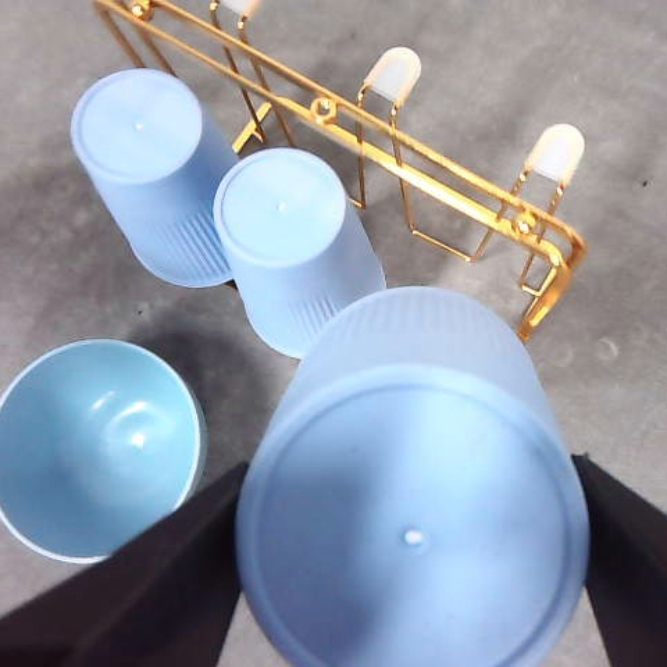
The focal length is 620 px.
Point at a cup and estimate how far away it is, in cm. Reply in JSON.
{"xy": [153, 152], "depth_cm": 27.6}
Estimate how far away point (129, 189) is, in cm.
27.8
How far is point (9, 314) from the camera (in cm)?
42.0
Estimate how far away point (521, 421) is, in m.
0.10
